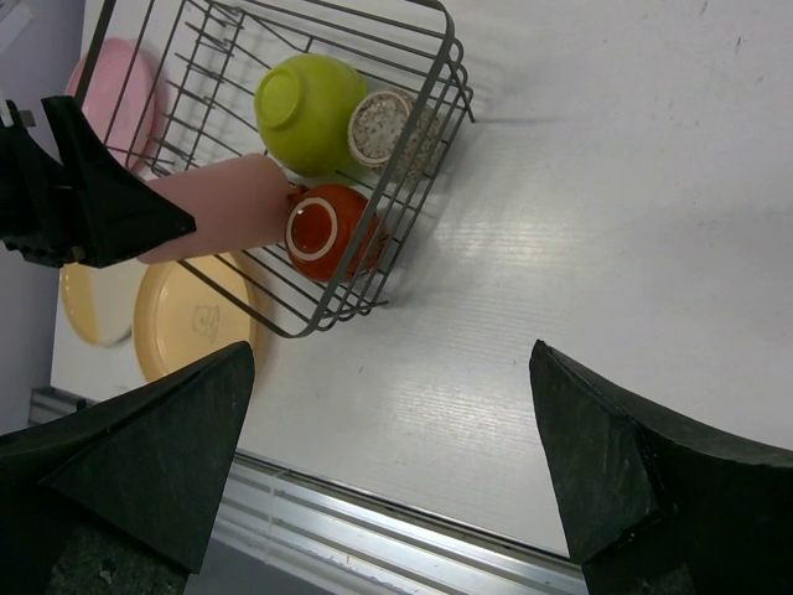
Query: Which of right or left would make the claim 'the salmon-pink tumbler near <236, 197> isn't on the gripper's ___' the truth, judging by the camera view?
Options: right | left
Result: right
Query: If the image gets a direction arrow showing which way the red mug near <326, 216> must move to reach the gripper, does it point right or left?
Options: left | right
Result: right
